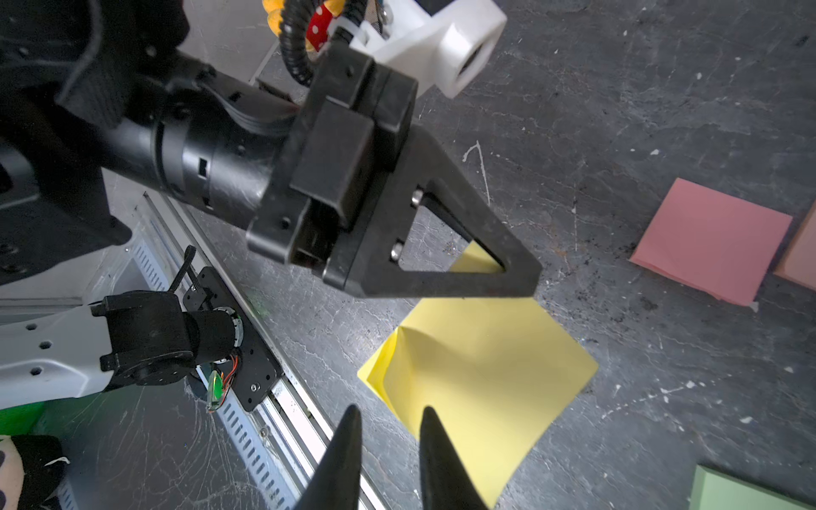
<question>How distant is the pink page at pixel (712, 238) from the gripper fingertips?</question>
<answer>11.8 inches</answer>
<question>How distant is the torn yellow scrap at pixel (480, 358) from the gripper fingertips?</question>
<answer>2.0 inches</answer>
